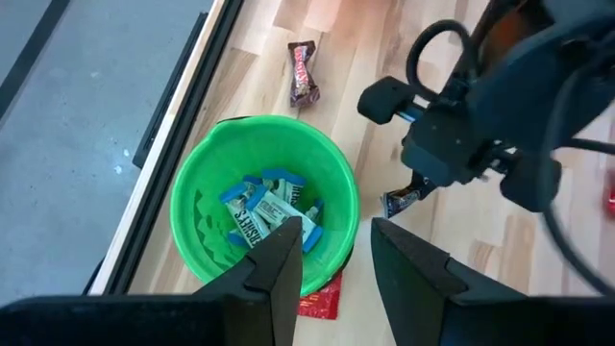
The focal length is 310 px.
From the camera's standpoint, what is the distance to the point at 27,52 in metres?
1.309

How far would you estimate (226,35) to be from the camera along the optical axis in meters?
0.444

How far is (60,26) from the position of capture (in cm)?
133.7

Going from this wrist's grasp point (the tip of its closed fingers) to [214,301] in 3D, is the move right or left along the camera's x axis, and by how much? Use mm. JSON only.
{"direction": "left", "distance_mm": 21}

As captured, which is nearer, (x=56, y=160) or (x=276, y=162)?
(x=276, y=162)

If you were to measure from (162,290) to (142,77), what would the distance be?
3.905 feet

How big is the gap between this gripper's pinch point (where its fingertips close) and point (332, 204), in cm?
22.3

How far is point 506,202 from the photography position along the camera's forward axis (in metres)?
0.427

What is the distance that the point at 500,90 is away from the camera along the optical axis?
0.547 feet

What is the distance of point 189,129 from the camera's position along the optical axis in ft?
1.382

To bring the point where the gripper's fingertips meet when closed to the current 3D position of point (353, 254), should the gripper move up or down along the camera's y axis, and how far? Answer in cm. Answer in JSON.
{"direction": "down", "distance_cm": 8.2}

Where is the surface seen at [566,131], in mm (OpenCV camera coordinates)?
(143, -25, 172)

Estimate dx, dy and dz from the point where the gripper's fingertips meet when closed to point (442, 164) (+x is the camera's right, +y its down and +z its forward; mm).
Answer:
(89, -27, 124)

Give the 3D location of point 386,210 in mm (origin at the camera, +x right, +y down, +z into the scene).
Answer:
(92, 41, 376)

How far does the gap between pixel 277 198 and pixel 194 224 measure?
100 millimetres

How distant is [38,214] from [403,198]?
1410 mm

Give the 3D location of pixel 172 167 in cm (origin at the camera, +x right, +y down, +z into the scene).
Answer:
(-17.9, -1.1, 40.3)

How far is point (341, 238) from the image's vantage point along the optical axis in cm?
27.8

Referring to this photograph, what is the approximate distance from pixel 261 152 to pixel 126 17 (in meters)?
1.432

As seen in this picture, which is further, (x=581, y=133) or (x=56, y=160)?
(x=56, y=160)

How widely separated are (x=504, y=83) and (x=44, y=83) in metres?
1.683

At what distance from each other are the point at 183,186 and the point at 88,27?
4.960ft

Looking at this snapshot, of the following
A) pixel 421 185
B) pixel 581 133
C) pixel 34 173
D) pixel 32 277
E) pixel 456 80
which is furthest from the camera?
pixel 34 173

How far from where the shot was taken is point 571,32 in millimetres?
147

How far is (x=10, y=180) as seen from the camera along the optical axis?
1201 millimetres

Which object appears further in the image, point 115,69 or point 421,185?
point 115,69

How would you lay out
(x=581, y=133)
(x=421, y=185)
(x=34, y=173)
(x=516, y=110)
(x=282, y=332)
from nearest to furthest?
(x=282, y=332)
(x=516, y=110)
(x=421, y=185)
(x=581, y=133)
(x=34, y=173)
